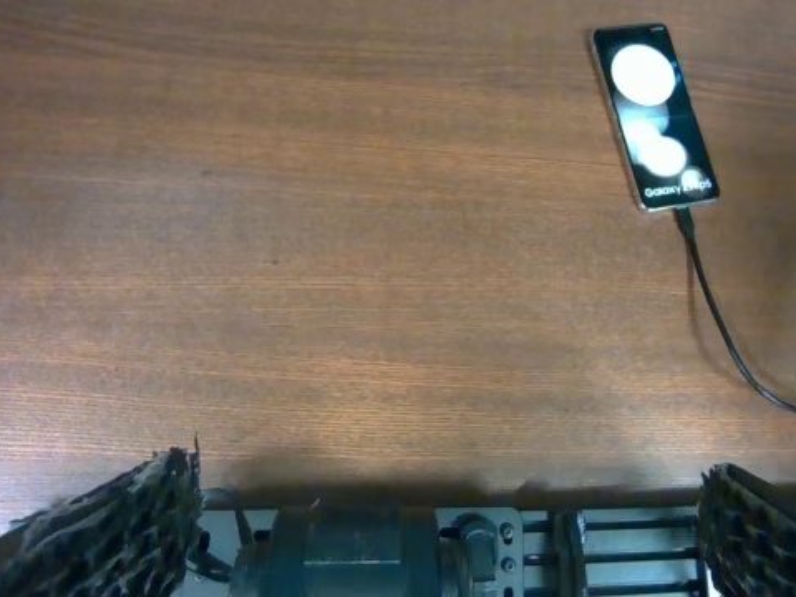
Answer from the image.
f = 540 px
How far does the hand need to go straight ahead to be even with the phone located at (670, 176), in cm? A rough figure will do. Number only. 36
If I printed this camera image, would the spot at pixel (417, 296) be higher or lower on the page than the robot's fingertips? higher
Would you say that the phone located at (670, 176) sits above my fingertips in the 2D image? yes
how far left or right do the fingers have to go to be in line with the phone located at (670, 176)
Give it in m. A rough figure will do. right by 0.17
